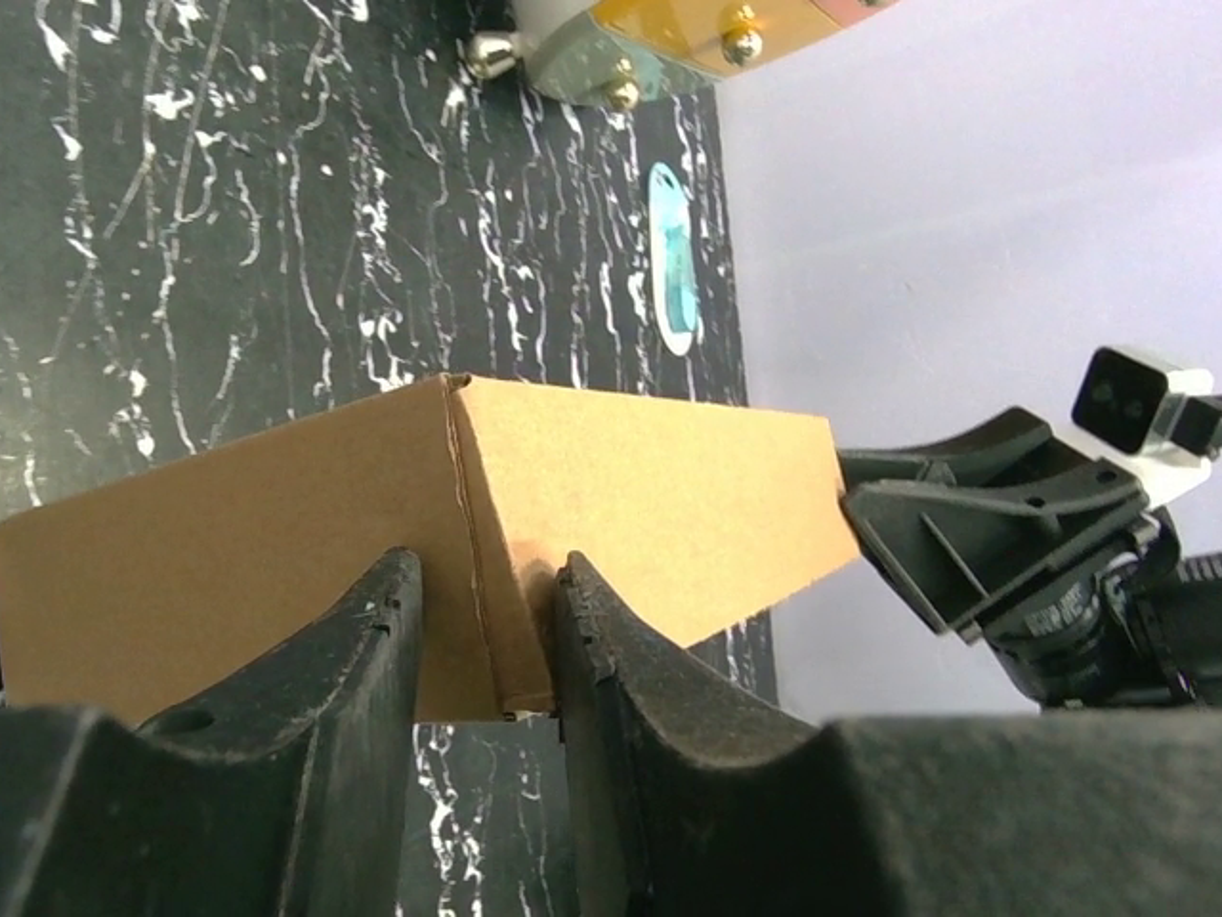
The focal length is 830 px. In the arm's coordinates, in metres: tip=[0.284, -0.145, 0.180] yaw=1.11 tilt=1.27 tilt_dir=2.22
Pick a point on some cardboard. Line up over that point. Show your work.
Cardboard: at (174, 568)
Going straight down, the gripper lands at: (481, 564)
Gap right in the image ≈ -0.013 m
Gap up in the image ≈ 0.000 m
Image right, in the arm's axes = (cos(yaw), sin(yaw)) = (cos(1.11), sin(1.11)) = (0.445, 0.896)
Image up, in the arm's axes = (-sin(yaw), cos(yaw)) = (-0.896, 0.445)
Move = gap right × image right + gap up × image up = -0.013 × (0.445, 0.896) + 0.000 × (-0.896, 0.445) = (-0.006, -0.012) m
Goal = tip + move = (0.284, -0.145) + (-0.006, -0.012) = (0.278, -0.157) m
Length of the move = √((-0.006)² + (-0.012)²) = 0.013 m
Lined up before the move (within 0.02 m)? 0.013 < 0.02, so yes
